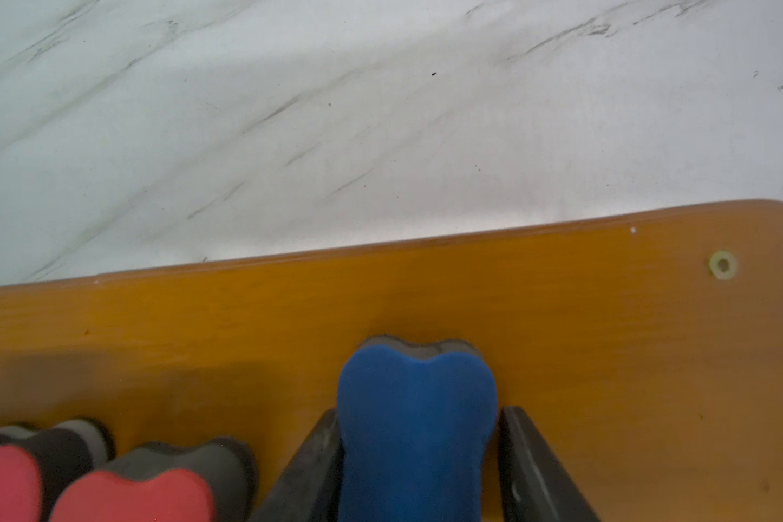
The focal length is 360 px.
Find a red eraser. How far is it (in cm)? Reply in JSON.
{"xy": [110, 510], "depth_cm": 8.3}
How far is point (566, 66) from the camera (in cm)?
26.4
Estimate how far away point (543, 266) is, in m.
0.105
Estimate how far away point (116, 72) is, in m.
0.273
